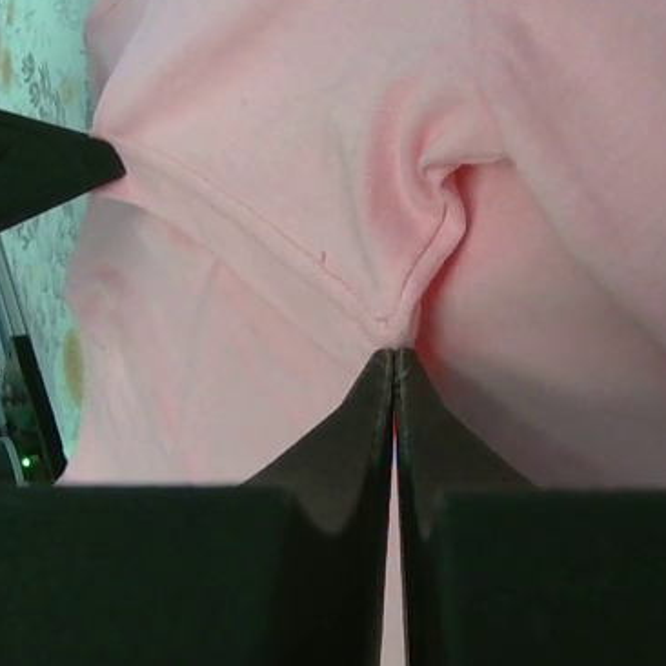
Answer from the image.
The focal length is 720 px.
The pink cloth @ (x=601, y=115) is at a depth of 5 in.
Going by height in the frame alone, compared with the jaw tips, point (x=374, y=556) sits lower.
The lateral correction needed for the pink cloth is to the right.
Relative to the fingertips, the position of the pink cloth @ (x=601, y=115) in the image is higher.
